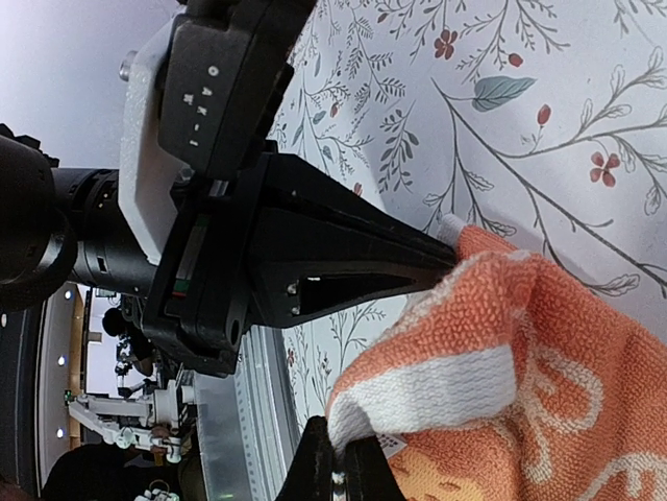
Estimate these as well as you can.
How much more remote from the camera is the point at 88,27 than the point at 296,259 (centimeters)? The range offset of the point at 88,27 beyond the point at 296,259 is 21.8 centimeters.
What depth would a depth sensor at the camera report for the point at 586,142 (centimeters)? From the viewpoint of this photo, the point at 586,142 is 9.7 centimeters away.
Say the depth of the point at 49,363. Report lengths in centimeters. The point at 49,363 is at a depth of 348.3 centimeters.
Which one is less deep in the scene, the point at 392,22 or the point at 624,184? Of the point at 392,22 and the point at 624,184, nearest the camera position is the point at 624,184.
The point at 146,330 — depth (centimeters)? In this image, the depth of the point at 146,330 is roughly 9.4 centimeters.
